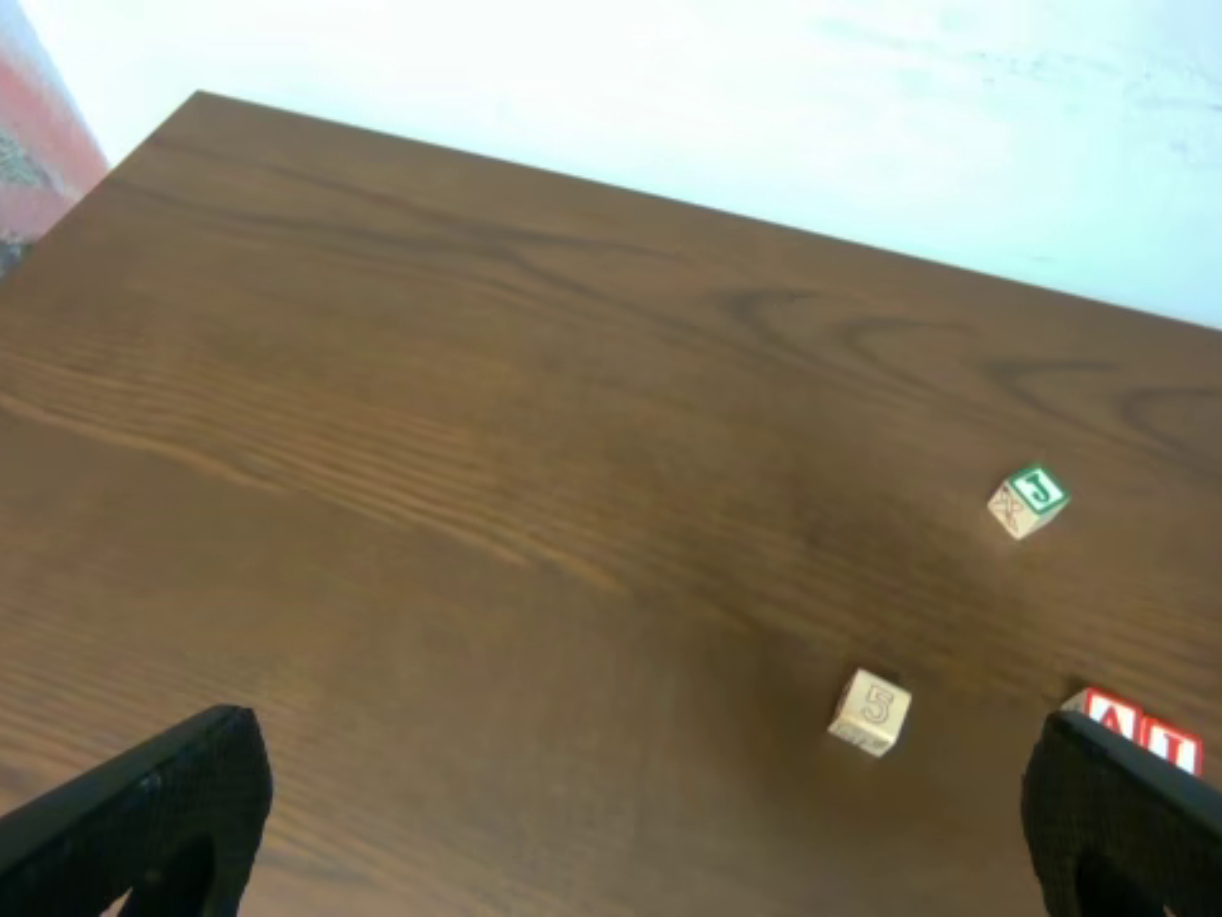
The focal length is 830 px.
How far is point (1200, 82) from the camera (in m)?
0.54
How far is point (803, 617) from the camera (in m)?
0.48
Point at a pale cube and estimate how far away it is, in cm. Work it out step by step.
Pixel: (1032, 497)
Edges: (1004, 524), (1051, 478)
Apparent size = sqrt((1051 - 1004)^2 + (524 - 478)^2) = 66 px
Real size: about 4.0 cm
Distance = focal length * real size / apparent size = 830 * 4.0 / 66 = 50.3 cm
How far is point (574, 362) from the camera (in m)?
0.58
